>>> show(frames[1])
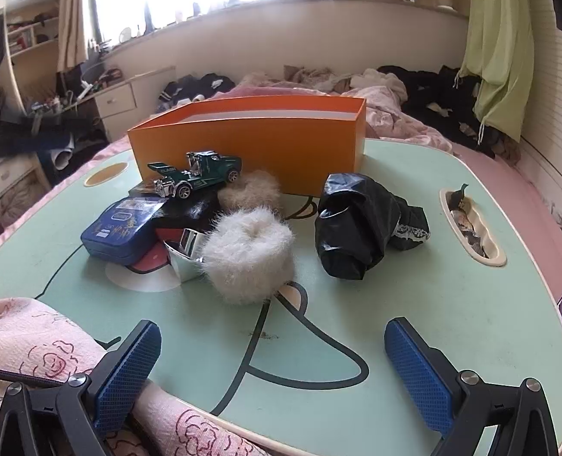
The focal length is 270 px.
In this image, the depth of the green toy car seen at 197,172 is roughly 18.5cm.
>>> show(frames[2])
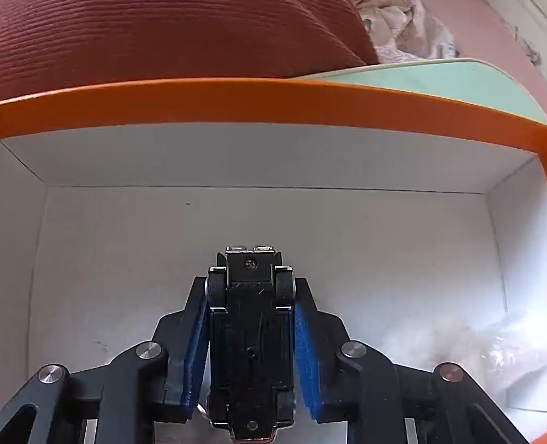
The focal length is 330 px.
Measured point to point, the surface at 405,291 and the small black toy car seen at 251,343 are 7.4cm apart.
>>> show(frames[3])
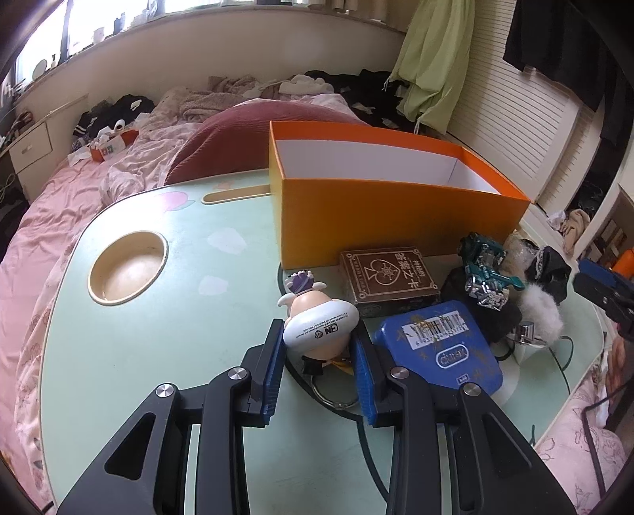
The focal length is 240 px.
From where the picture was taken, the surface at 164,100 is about 75.7cm away.
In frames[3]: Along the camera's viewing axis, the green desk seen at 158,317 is 12.7cm out.
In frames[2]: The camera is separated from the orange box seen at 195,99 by 8.8cm.
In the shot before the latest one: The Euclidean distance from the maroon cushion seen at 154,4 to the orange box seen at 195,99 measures 9.0cm.
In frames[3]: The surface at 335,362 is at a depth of 11.0cm.
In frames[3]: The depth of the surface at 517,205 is 16.6cm.
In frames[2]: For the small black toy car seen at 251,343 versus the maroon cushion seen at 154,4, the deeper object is the maroon cushion.
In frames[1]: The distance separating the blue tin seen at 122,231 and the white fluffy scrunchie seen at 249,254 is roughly 10.7cm.
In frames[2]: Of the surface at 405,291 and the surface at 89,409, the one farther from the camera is the surface at 405,291.
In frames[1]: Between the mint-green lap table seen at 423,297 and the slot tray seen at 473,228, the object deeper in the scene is the slot tray.
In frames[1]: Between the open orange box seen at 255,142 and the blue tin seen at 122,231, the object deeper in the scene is the open orange box.
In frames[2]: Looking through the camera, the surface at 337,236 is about 13.9cm away.
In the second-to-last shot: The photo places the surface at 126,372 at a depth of 6.6cm.
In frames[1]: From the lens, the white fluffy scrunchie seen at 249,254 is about 12.6cm away.
